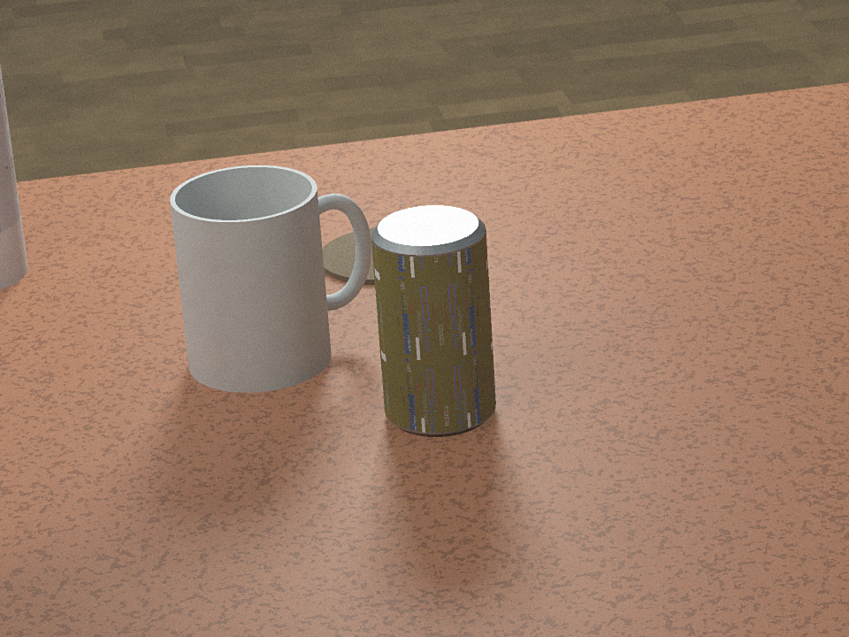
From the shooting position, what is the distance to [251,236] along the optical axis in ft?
5.13

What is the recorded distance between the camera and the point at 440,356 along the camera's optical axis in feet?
4.97

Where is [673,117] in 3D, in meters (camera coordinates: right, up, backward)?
(0.187, 0.151, -1.983)

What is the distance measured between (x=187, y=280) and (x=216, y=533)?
204 millimetres

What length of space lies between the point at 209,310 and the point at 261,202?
92mm

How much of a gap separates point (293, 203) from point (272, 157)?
1.075 feet

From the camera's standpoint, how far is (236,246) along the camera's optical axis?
156.7 cm

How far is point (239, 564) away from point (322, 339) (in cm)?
23.8

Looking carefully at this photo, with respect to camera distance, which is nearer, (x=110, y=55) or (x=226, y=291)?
(x=226, y=291)

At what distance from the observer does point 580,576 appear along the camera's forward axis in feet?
4.56

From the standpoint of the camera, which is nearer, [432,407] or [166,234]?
[432,407]

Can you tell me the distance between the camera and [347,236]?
1807mm

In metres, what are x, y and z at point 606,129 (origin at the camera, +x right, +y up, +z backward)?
(0.135, 0.141, -1.969)

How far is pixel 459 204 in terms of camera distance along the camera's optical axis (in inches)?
73.06

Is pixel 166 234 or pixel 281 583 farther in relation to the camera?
pixel 166 234

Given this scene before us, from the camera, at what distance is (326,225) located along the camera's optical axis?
6.028 feet

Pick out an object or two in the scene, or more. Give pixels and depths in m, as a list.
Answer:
- can [434,320]: 1.504 m

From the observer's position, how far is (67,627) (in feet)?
4.51
